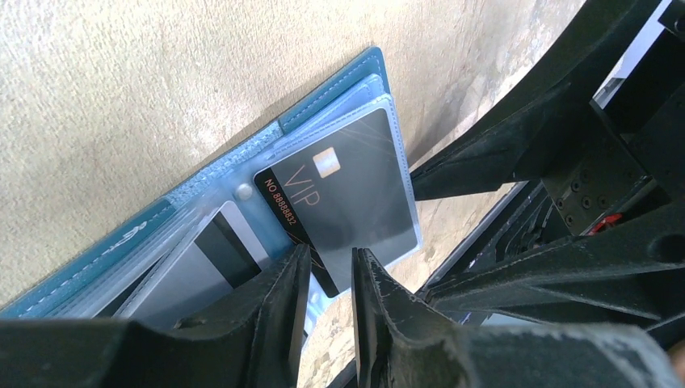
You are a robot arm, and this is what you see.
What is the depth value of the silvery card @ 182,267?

around 102 millimeters

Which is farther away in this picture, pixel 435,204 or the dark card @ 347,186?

pixel 435,204

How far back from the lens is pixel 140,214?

around 103 millimeters

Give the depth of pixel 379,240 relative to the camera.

around 167 millimeters

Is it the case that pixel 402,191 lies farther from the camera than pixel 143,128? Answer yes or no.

yes

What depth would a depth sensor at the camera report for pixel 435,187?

around 173 millimeters

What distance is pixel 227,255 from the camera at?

around 114 millimeters

